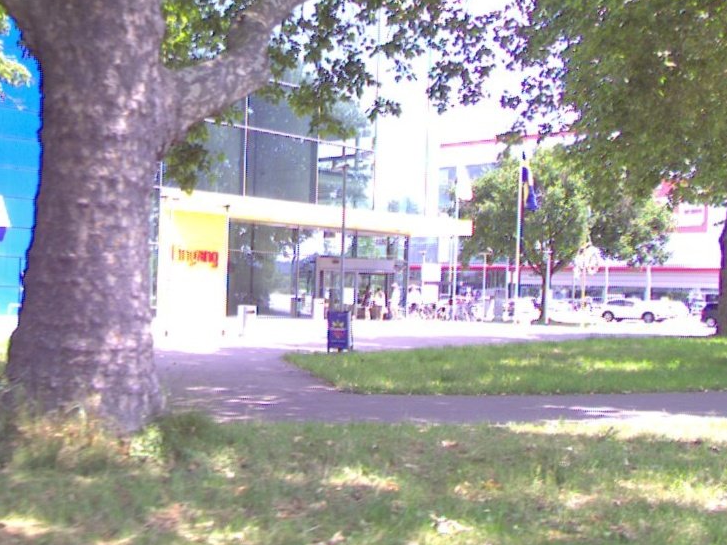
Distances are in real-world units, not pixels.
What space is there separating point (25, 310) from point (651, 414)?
27.7 ft

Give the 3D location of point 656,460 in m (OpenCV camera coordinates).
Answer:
(2.25, 1.44, 8.54)

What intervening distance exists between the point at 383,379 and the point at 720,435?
680 centimetres

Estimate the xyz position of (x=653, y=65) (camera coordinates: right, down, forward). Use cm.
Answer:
(580, -413, 2252)

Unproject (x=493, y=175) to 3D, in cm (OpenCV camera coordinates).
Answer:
(805, -602, 6795)

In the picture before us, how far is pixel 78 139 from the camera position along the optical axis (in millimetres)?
7176

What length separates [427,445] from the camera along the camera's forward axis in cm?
850

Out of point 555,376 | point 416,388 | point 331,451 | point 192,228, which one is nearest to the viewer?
point 331,451

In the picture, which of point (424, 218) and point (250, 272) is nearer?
point (424, 218)

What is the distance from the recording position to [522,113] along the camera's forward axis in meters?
15.8

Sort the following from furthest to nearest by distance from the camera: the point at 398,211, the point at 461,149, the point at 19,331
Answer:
the point at 461,149
the point at 398,211
the point at 19,331

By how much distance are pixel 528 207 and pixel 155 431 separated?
5802cm

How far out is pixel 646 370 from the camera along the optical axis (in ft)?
61.2

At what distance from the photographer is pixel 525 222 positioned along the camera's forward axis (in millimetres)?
63570

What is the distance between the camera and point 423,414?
12557 millimetres

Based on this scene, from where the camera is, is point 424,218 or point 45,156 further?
point 424,218

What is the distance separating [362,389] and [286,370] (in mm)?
3852

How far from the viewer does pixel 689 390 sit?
54.0 ft

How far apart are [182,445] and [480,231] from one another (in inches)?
2331

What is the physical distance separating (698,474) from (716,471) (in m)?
0.30

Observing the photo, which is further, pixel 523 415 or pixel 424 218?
pixel 424 218

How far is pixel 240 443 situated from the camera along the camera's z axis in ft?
25.0

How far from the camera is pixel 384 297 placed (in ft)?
165
